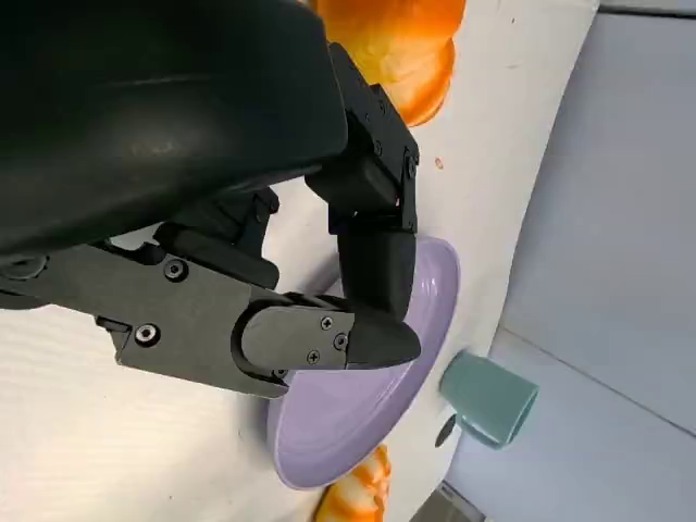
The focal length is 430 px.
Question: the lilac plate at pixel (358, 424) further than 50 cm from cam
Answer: no

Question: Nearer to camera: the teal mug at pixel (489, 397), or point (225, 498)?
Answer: point (225, 498)

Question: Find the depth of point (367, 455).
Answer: approx. 35.7 cm

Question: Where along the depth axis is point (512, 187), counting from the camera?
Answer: approx. 44.7 cm

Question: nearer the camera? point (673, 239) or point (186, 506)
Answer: point (186, 506)

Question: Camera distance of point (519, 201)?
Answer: approx. 48.3 cm

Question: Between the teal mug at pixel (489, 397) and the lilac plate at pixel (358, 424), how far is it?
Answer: approx. 19.6 cm

